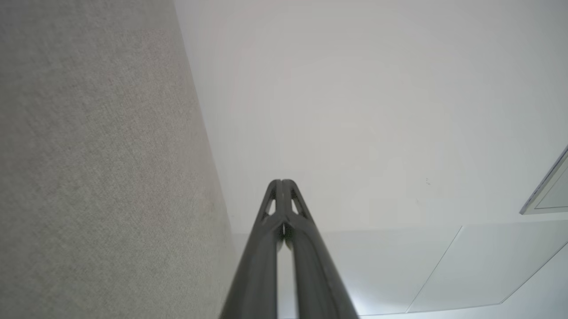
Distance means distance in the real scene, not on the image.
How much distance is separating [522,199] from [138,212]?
1.100 m

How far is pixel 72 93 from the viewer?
14.6 centimetres

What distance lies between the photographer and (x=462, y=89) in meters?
0.522

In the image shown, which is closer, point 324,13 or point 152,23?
point 152,23

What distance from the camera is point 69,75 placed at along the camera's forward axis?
0.469ft

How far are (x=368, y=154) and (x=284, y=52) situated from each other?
0.374 metres

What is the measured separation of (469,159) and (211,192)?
73.1 cm

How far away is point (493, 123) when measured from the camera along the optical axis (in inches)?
22.37

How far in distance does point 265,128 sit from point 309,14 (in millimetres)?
298

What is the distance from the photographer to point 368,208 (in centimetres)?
77.7

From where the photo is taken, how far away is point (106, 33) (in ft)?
0.576

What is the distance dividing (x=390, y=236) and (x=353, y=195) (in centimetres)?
28.5

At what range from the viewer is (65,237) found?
13.7 cm

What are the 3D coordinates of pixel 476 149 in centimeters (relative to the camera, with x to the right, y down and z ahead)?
(56.0, -0.4, 61.6)

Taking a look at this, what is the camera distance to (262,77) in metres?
0.543

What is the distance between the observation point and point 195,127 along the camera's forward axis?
0.330 metres

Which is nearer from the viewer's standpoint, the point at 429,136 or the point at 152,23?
the point at 152,23

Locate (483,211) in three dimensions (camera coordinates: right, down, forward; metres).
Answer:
(0.722, 0.221, 0.758)

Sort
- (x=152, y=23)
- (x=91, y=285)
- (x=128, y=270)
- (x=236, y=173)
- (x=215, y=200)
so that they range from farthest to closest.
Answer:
(x=236, y=173)
(x=215, y=200)
(x=152, y=23)
(x=128, y=270)
(x=91, y=285)

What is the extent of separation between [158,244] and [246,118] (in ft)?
1.387

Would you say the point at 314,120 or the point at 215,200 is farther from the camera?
the point at 314,120

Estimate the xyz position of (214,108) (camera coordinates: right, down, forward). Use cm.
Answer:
(-18.5, -11.5, 58.8)

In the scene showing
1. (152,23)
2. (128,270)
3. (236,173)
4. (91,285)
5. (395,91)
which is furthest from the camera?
(236,173)
